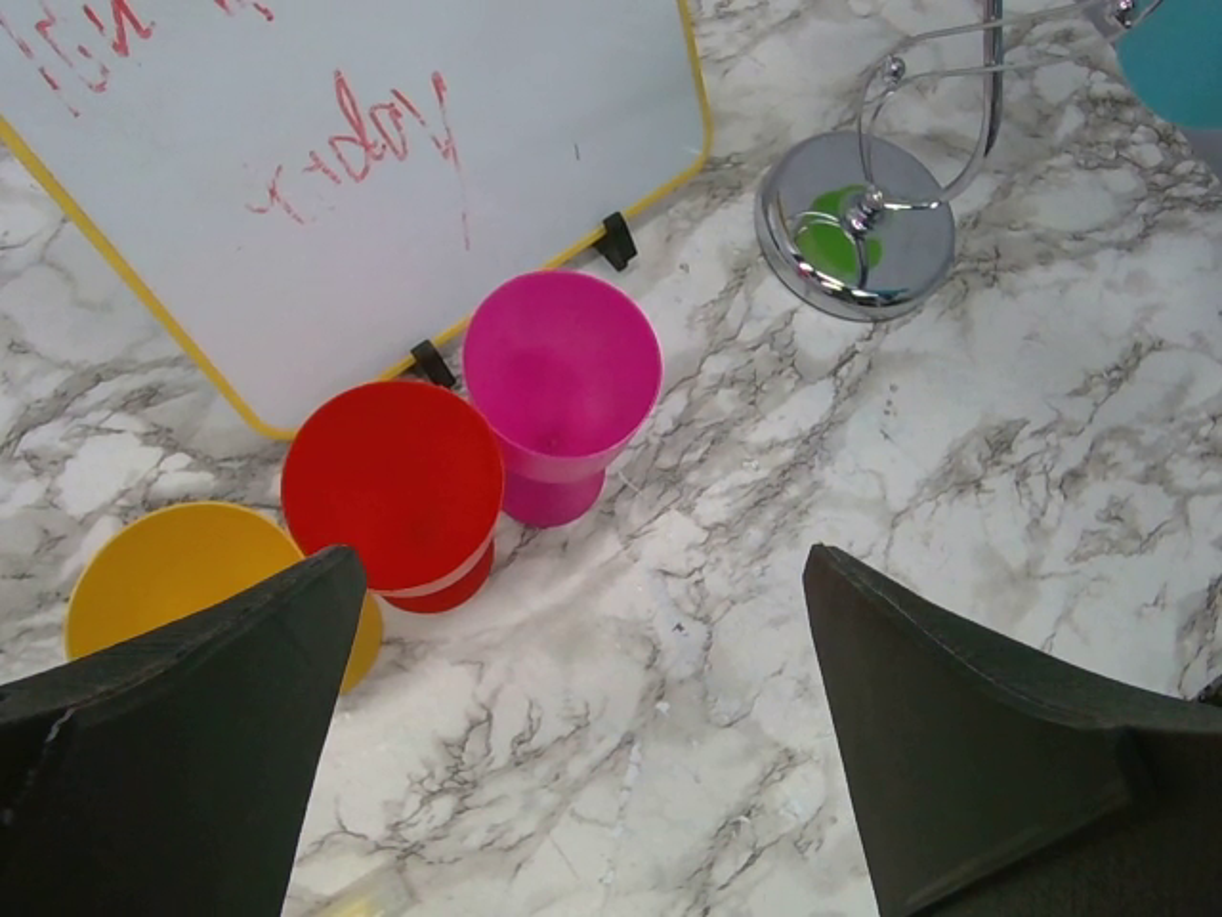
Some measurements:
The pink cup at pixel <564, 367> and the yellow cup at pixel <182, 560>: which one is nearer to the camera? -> The yellow cup
